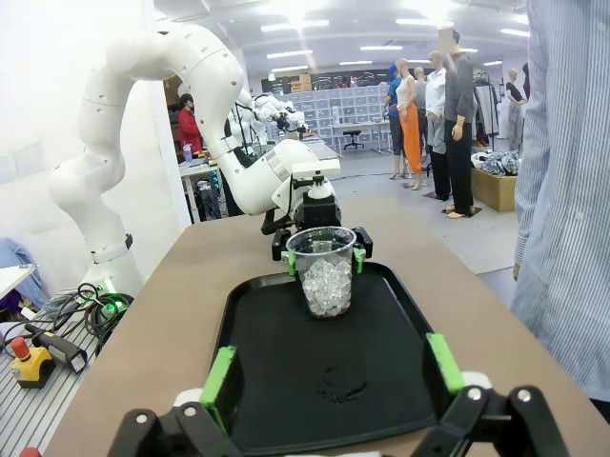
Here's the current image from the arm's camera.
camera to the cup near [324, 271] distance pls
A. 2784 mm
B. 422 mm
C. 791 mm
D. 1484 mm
B
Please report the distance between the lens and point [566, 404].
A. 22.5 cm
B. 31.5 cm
A
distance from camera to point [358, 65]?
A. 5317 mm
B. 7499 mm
A
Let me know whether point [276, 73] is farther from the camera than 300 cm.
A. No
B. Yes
B
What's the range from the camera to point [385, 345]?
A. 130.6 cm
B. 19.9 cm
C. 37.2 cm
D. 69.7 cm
C
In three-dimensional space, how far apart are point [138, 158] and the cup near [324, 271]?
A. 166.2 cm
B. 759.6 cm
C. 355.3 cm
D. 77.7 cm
A
